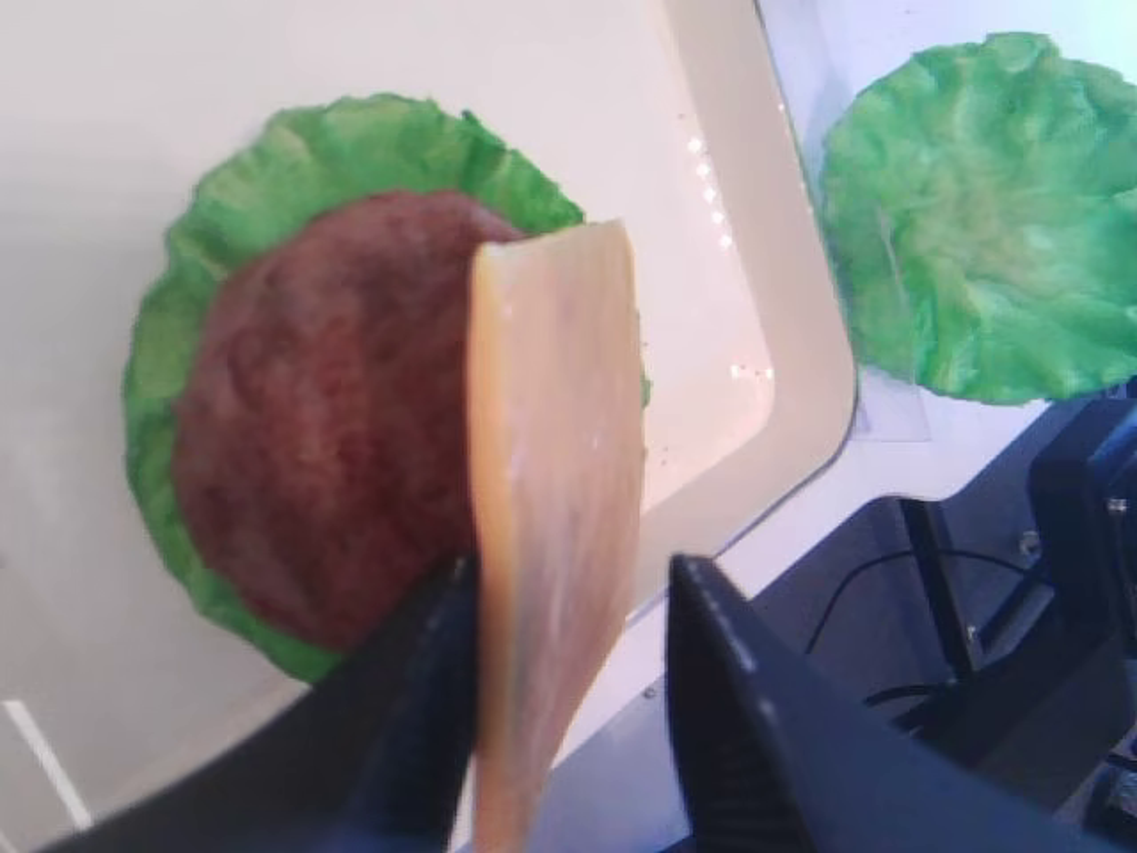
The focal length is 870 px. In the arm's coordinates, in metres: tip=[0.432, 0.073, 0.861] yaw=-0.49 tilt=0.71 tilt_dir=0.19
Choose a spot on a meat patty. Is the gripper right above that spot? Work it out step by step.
Meat patty: at (322, 482)
Where the gripper would land: (440, 552)
Error right in the image ≈ -0.022 m
Error up in the image ≈ 0.014 m
Image right, in the arm's axes = (cos(yaw), sin(yaw)) = (cos(-0.49), sin(-0.49)) = (0.882, -0.471)
Image up, in the arm's axes = (-sin(yaw), cos(yaw)) = (0.471, 0.882)
Move = error right · image right + error up · image up = -0.022 · (0.882, -0.471) + 0.014 · (0.471, 0.882) = (-0.013, 0.023) m
Goal = tip + move = (0.432, 0.073) + (-0.013, 0.023) = (0.419, 0.096) m
Length of the move = √((-0.013)² + 0.023²) = 0.026 m
Lined up (within 0.02 m)? 0.026 ≥ 0.02, so no
